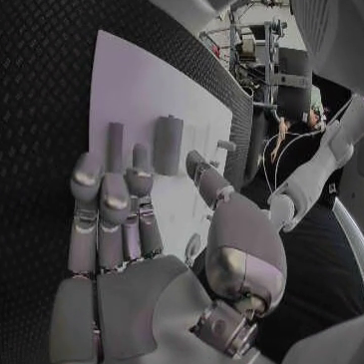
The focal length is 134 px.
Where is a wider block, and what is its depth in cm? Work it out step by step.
Position in the image: (167, 144)
Opposite edges: (153, 144), (180, 146)
Apparent size = √((180 - 153)² + (146 - 144)²) = 27 px
Real size ≈ 3.6 cm
Distance = focal length × real size / apparent size = 134 × 3.6 / 27 = 17.9 cm
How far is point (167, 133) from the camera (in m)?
0.164
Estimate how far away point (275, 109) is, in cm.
82.9
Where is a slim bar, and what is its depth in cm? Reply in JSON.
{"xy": [115, 149], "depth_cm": 12.7}
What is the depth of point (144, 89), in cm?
14.8
